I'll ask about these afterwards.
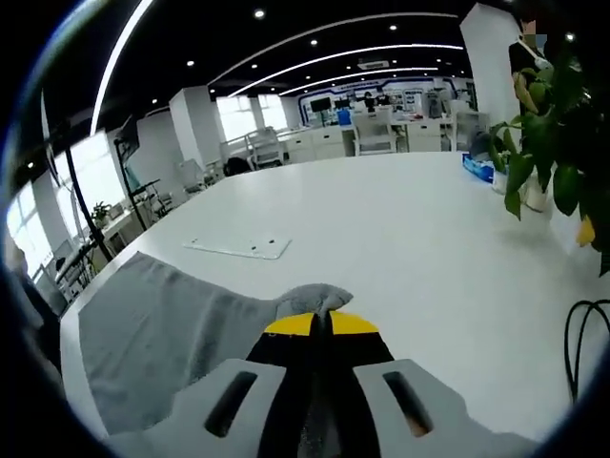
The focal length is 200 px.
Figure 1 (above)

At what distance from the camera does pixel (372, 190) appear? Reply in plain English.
0.45 metres from the camera.
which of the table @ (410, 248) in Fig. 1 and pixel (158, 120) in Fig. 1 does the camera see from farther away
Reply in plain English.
Pixel (158, 120) in Fig. 1, by depth.
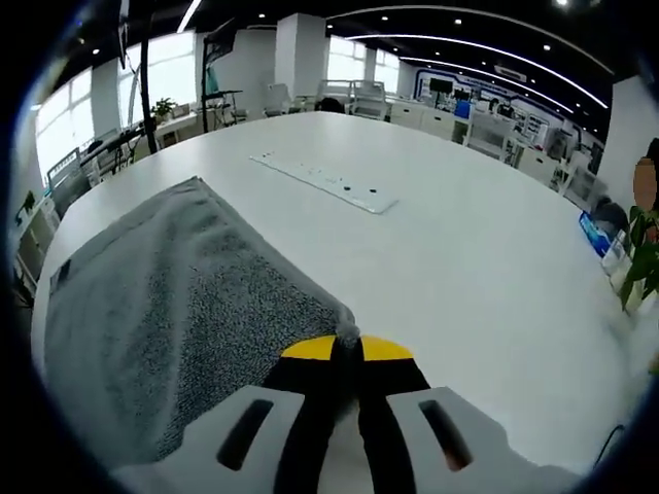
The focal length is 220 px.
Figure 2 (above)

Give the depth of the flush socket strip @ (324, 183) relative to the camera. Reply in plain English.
That's 0.28 metres.
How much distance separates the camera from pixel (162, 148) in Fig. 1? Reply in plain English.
Around 3.67 metres.
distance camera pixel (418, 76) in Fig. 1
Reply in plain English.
Looks like 4.73 metres.
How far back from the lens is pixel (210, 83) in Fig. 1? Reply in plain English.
Looks like 3.52 metres.
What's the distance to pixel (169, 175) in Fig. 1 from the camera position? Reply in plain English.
Approximately 3.92 metres.
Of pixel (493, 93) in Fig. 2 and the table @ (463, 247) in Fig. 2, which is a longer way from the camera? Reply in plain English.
The more distant is pixel (493, 93) in Fig. 2.
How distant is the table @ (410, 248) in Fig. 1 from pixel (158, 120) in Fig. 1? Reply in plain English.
They're about 5.79 metres apart.
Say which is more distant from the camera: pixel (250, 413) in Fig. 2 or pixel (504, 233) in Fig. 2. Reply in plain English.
I'd go with pixel (504, 233) in Fig. 2.
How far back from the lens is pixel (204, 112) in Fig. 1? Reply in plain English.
3.62 metres from the camera.
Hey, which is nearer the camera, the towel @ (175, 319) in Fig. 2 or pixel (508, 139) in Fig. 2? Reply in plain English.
The nearer one is the towel @ (175, 319) in Fig. 2.
